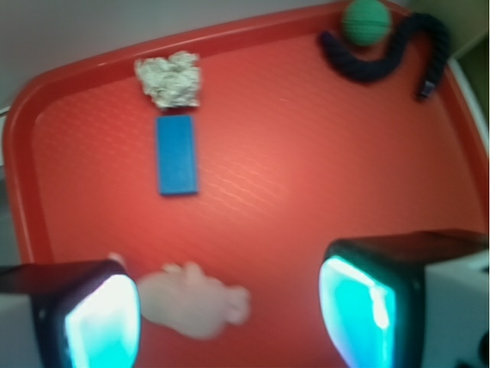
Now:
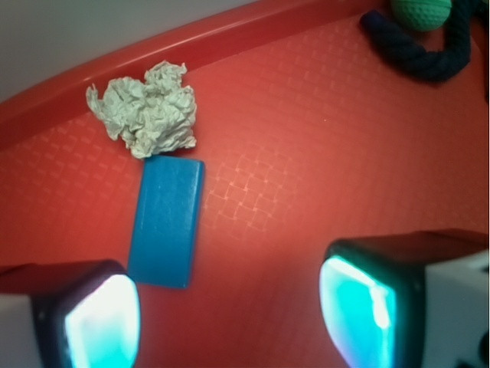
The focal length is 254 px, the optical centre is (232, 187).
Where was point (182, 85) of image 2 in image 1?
[191, 66]
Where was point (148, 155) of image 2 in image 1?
[166, 105]
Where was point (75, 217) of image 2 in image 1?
[113, 142]
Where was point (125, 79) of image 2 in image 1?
[158, 58]
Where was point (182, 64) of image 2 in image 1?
[193, 54]
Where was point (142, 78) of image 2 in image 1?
[167, 59]
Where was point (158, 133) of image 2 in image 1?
[174, 91]
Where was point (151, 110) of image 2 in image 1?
[171, 78]
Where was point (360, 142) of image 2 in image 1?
[304, 117]
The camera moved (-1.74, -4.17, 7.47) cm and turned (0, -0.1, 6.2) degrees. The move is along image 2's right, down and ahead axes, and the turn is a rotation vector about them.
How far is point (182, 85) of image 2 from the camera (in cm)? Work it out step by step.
In image 1: (191, 66)
Lens distortion: small
Corrected for the turn = (191, 66) rotated by (0, 0.1, -6.2) degrees = (179, 71)
Disparity in y = 71 - 85 = -14 px
Pixels from centre = 71 - 187 = -116 px
Depth = (focal length * move down - pixels from centre * move ahead) / disparity = (254 * (-4.17) - (-116) * 7.47) / (-14) = (-1059.18 - (-866.52)) / (-14) = -192.66 / (-14) = 13.8 cm
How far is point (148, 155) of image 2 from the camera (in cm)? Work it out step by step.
In image 1: (166, 105)
Lens distortion: small
Corrected for the turn = (166, 105) rotated by (0, 0.1, -6.2) degrees = (158, 113)
Disparity in y = 113 - 155 = -42 px
Pixels from centre = 113 - 187 = -74 px
Depth = (focal length * move down - pixels from centre * move ahead) / disparity = (254 * (-4.17) - (-74) * 7.47) / (-42) = (-1059.18 - (-552.78)) / (-42) = -506.4 / (-42) = 12.1 cm
